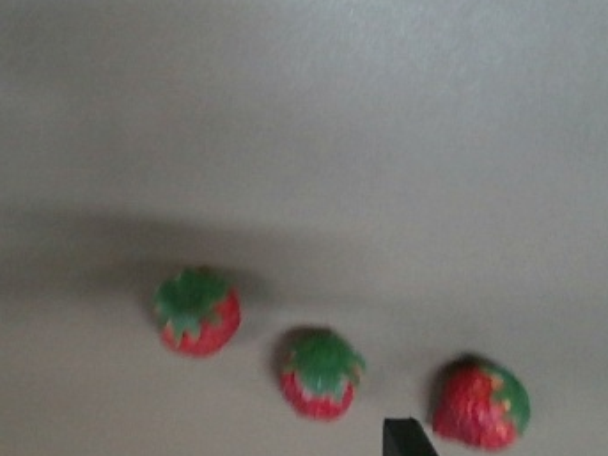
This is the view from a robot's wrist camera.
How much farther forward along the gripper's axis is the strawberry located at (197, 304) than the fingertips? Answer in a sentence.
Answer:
The strawberry located at (197, 304) lies ahead of the gripper tips, along the gripper axis, by 8.4 cm.
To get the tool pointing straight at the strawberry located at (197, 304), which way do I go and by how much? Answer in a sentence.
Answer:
In the plane at right angles to the fingers, the tool must move to align with the strawberry located at (197, 304) by 0.1 cm right and 0.7 cm up.
